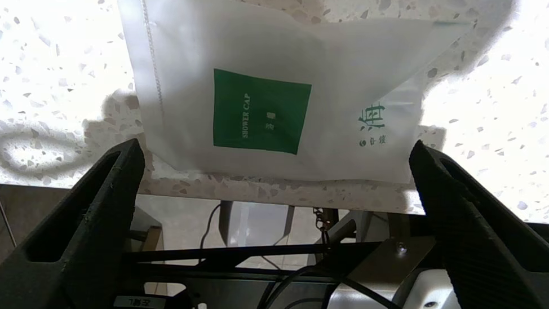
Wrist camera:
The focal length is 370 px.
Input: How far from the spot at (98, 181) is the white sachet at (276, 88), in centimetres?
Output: ~6.2 centimetres.
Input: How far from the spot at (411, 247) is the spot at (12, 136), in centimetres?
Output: ~31.2 centimetres.
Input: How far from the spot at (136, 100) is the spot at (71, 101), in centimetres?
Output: ~2.3 centimetres.
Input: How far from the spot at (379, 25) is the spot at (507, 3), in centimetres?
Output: ~3.9 centimetres.
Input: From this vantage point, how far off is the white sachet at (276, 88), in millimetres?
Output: ~122 millimetres.
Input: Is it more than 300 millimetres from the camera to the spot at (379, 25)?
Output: No.
